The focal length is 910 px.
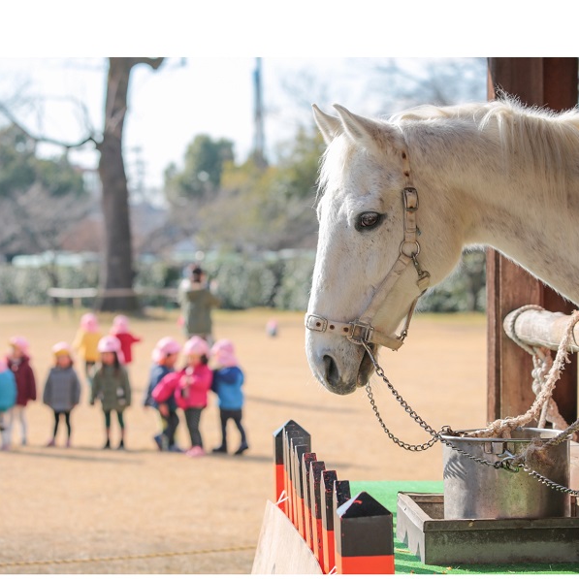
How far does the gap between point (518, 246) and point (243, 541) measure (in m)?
4.59

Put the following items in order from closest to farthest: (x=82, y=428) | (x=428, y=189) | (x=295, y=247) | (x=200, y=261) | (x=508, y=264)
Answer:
(x=428, y=189) → (x=508, y=264) → (x=82, y=428) → (x=200, y=261) → (x=295, y=247)

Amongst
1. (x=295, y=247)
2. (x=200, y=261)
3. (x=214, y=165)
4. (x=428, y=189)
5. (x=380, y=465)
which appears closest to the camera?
(x=428, y=189)

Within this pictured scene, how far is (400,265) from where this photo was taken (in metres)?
2.84

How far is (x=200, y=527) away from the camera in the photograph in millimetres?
7156

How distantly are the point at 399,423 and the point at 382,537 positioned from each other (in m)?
9.28

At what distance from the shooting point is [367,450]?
10.1 m

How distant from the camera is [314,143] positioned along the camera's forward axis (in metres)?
41.4

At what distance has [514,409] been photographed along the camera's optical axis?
4417 mm

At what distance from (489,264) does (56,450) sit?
23.2ft

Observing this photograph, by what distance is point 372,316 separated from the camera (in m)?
2.85

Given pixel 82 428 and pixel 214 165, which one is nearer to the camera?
pixel 82 428

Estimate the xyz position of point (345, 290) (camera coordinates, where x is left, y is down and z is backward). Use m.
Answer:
(-0.18, 0.00, -2.84)

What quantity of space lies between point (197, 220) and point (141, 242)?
3303 mm

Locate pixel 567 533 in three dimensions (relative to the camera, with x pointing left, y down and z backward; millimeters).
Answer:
(-1006, 883, -3274)

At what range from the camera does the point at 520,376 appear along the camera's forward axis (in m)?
4.48

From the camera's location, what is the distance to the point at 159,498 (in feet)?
26.4

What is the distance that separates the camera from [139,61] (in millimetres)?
29459

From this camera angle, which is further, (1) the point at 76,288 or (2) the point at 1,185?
(2) the point at 1,185

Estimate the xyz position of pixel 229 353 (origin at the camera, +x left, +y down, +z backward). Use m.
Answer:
(0.65, 0.69, -9.83)

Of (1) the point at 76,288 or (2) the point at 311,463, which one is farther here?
(1) the point at 76,288

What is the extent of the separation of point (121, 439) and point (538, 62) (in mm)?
7304

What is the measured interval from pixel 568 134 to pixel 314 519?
1526mm
